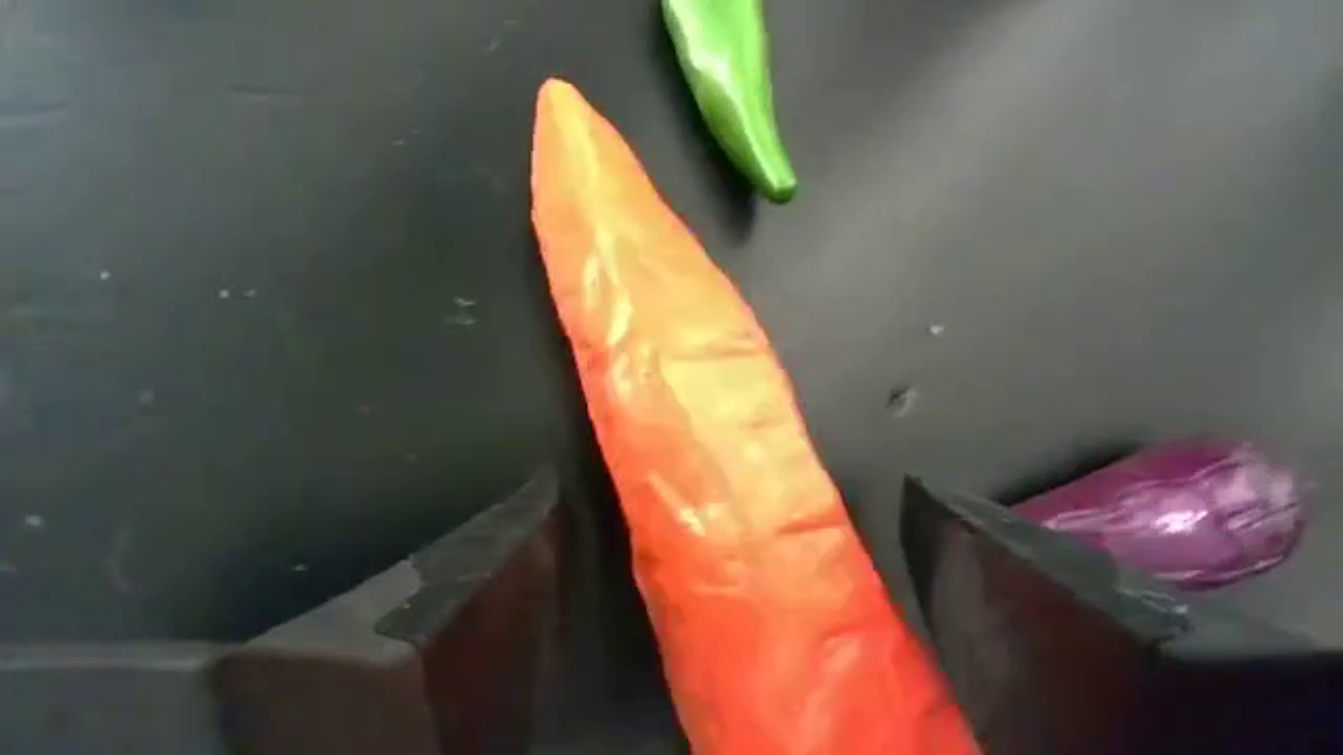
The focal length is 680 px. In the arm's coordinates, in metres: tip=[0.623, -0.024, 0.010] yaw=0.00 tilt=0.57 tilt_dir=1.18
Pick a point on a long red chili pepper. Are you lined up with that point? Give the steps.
Long red chili pepper: at (800, 670)
Going straight down, the gripper lands at: (740, 502)
Error right in the image ≈ -0.003 m
Error up in the image ≈ -0.019 m
Image right, in the arm's axes = (cos(yaw), sin(yaw)) = (cos(0.00), sin(0.00)) = (1.000, 0.000)
Image up, in the arm's axes = (-sin(yaw), cos(yaw)) = (0.000, 1.000)
Move = error right × image right + error up × image up = -0.003 × (1.000, 0.000) + (-0.019) × (0.000, 1.000) = (-0.003, -0.019) m
Goal = tip + move = (0.623, -0.024) + (-0.003, -0.019) = (0.620, -0.043) m
Length of the move = √((-0.003)² + (-0.019)²) = 0.019 m
Lined up (within 0.02 m)? 0.019 < 0.02, so yes
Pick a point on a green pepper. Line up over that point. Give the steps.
Green pepper: at (725, 80)
Going straight down, the gripper lands at: (740, 502)
Error right in the image ≈ -0.007 m
Error up in the image ≈ 0.064 m
Image right, in the arm's axes = (cos(yaw), sin(yaw)) = (cos(0.00), sin(0.00)) = (1.000, 0.000)
Image up, in the arm's axes = (-sin(yaw), cos(yaw)) = (0.000, 1.000)
Move = error right × image right + error up × image up = -0.007 × (1.000, 0.000) + 0.064 × (0.000, 1.000) = (-0.007, 0.064) m
Goal = tip + move = (0.623, -0.024) + (-0.007, 0.064) = (0.616, 0.040) m
Length of the move = √((-0.007)² + 0.064²) = 0.064 m
Lined up before moving (within 0.02 m)? 0.064 ≥ 0.02, so no
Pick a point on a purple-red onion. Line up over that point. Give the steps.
Purple-red onion: at (1190, 512)
Going straight down, the gripper lands at: (740, 502)
Error right in the image ≈ 0.063 m
Error up in the image ≈ -0.002 m
Image right, in the arm's axes = (cos(yaw), sin(yaw)) = (cos(0.00), sin(0.00)) = (1.000, 0.000)
Image up, in the arm's axes = (-sin(yaw), cos(yaw)) = (0.000, 1.000)
Move = error right × image right + error up × image up = 0.063 × (1.000, 0.000) + (-0.002) × (0.000, 1.000) = (0.063, -0.002) m
Goal = tip + move = (0.623, -0.024) + (0.063, -0.002) = (0.686, -0.026) m
Length of the move = √(0.063² + (-0.002)²) = 0.063 m
Lined up before moving (within 0.02 m)? 0.063 ≥ 0.02, so no
